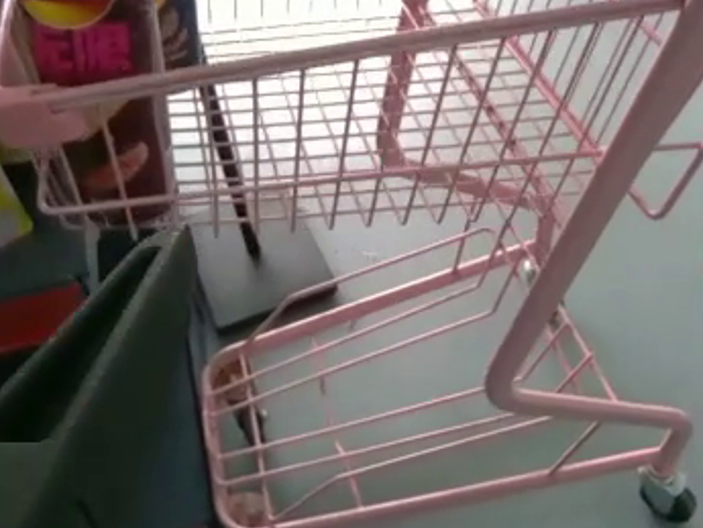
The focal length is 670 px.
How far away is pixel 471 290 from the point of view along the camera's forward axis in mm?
1128

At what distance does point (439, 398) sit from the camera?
1.026 metres

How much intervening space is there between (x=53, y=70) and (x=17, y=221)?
26.5 cm

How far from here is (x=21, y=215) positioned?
59.3 cm

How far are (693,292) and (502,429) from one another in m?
0.462

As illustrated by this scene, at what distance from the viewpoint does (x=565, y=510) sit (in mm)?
924

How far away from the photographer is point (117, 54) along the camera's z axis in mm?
366

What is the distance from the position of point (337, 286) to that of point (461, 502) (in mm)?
471

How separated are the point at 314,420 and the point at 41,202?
0.678 meters

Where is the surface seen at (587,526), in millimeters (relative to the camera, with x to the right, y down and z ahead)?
(327, 364, 907)

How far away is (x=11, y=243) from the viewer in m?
0.591

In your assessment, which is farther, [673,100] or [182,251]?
[673,100]

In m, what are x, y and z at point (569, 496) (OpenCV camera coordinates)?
(0.311, 0.332, 0.937)

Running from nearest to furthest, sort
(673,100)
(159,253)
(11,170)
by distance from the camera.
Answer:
(159,253)
(673,100)
(11,170)

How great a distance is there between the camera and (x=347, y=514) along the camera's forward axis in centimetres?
81.0

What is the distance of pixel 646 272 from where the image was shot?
1.193 metres

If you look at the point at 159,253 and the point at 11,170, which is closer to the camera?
the point at 159,253
